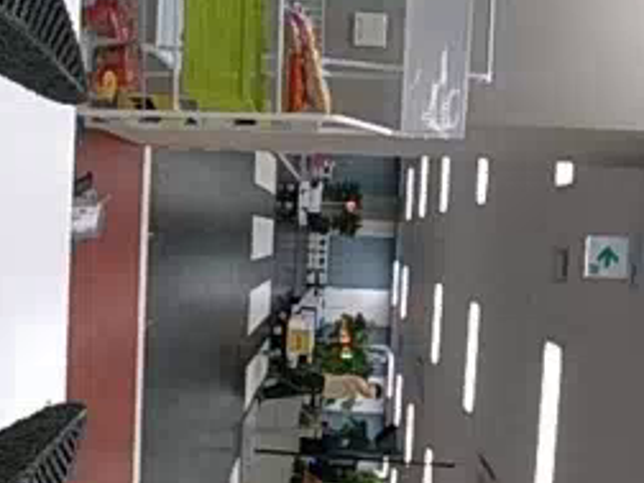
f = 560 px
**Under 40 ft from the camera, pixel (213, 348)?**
Yes.

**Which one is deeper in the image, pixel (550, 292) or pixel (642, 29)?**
pixel (550, 292)

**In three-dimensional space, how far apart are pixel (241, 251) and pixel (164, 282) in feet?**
8.0

